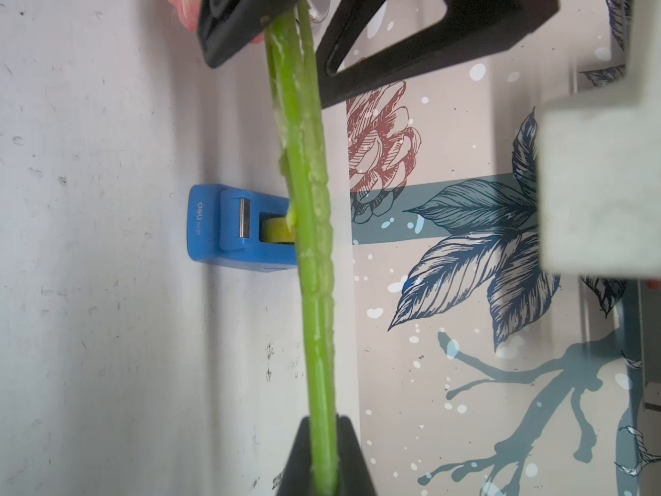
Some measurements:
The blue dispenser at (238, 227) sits 8 in from the camera.
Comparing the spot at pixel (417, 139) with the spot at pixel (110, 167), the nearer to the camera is the spot at pixel (110, 167).
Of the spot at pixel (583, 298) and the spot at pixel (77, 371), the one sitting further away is the spot at pixel (583, 298).
